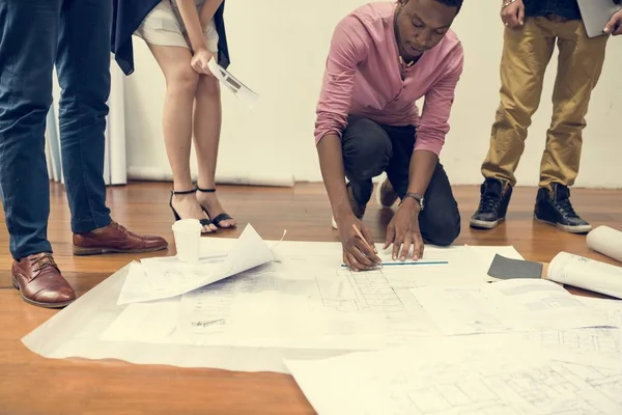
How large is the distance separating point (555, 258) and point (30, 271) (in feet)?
3.44

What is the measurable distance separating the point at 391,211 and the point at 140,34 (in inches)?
37.1

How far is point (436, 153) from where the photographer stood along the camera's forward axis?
5.24ft

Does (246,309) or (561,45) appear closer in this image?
(246,309)

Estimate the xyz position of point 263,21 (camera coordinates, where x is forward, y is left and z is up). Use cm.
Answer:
(246, 18, 71)

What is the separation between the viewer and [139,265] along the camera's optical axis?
4.29 ft

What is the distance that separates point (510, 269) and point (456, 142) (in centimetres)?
128

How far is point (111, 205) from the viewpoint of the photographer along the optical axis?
2.09 meters

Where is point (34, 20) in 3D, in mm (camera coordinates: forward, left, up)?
(1104, 477, 323)

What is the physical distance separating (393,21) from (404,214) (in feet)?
1.52

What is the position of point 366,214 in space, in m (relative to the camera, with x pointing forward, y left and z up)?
(2.04, -0.18, -0.02)

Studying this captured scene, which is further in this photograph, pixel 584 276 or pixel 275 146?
pixel 275 146

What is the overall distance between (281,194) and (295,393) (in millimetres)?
1487

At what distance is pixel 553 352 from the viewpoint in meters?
0.96

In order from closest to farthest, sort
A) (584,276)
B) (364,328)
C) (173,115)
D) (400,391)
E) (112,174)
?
(400,391) → (364,328) → (584,276) → (173,115) → (112,174)

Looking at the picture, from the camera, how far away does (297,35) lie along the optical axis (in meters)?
2.47

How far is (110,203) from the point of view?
2.12 metres

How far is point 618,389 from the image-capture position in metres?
0.85

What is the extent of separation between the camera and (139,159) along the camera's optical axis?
8.46 feet

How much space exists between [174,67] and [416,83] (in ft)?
2.03

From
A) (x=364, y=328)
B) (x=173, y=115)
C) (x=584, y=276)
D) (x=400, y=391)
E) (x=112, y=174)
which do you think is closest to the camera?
(x=400, y=391)

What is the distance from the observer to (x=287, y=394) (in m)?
0.89

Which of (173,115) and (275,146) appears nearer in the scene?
(173,115)
